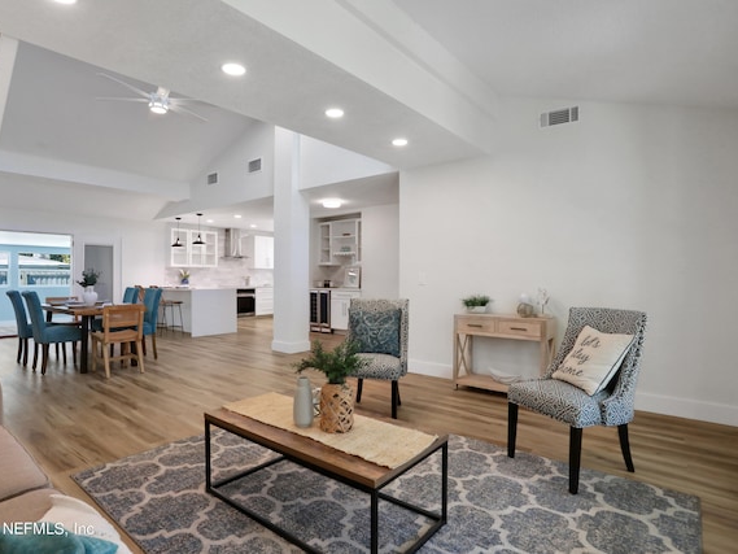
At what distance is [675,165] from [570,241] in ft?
3.38

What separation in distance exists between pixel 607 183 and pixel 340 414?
3366 mm

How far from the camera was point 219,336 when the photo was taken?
809cm

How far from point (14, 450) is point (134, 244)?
31.3 ft

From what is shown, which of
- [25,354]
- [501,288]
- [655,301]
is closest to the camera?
[655,301]

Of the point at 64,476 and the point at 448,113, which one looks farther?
the point at 448,113

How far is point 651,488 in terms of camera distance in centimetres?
242

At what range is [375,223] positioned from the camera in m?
8.33

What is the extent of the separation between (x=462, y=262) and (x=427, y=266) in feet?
1.49

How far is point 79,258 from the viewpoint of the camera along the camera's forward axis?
9394 mm

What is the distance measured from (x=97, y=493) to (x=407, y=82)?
3.36 m

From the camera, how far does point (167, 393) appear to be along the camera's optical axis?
14.0 ft

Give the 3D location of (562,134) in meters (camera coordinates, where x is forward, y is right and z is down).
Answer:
(4.15, 1.90, -1.40)

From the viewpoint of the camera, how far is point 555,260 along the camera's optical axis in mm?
4190

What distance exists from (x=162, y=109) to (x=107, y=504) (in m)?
4.53

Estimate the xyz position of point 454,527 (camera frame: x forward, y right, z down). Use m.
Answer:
(2.05, 0.42, 1.22)

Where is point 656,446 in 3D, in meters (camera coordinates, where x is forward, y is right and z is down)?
(3.01, 2.05, 1.21)

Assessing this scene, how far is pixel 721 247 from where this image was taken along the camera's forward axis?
3.46 metres

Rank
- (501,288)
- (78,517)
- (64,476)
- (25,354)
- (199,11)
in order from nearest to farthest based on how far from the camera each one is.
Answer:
(78,517)
(199,11)
(64,476)
(501,288)
(25,354)

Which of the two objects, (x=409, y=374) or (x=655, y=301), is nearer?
(x=655, y=301)

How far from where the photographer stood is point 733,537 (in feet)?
6.51

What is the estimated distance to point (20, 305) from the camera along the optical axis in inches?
216

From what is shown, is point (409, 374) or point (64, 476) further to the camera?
point (409, 374)
